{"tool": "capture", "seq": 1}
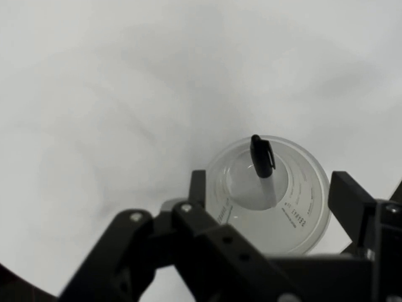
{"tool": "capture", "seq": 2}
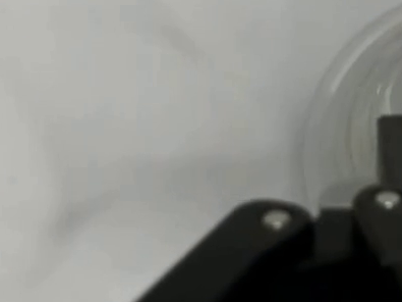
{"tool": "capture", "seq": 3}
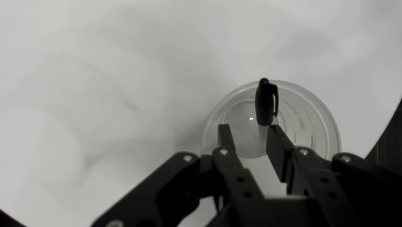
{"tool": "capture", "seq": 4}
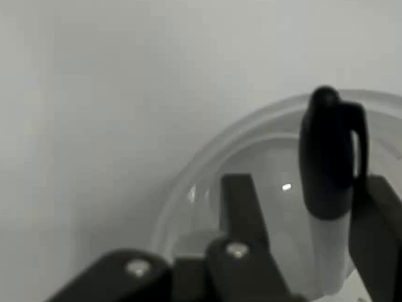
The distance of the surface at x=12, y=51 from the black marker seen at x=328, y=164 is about 0.150 m.
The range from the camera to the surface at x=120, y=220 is 0.264 m.
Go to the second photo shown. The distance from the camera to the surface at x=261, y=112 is 0.311 m.
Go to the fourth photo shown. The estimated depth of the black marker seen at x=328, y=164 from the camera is 0.156 m.
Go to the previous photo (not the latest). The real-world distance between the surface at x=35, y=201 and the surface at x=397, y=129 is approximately 1.196 m.
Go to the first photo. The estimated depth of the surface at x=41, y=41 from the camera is 0.340 m.
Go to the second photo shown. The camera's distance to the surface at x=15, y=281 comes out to 0.352 m.
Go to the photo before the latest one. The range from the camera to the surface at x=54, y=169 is 0.293 m.
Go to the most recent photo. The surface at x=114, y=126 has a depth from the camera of 0.261 m.
